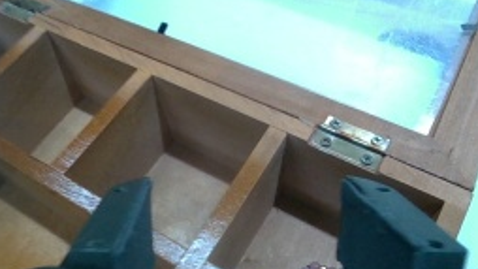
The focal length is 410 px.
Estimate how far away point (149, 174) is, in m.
0.203
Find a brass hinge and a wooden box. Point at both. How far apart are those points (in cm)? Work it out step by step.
Brass hinge: pixel (345, 142), depth ≈ 14.6 cm
Wooden box: pixel (17, 108), depth ≈ 19.8 cm
Difference across the image ≈ 14.3 cm
Depth difference = 19.8 - 14.6 = 5.2 cm
Straight-line distance = √(difference across the image² + depth difference²) = √(14.3² + 5.2²) = 15.2 cm
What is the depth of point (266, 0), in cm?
26.3
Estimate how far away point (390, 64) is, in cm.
22.5
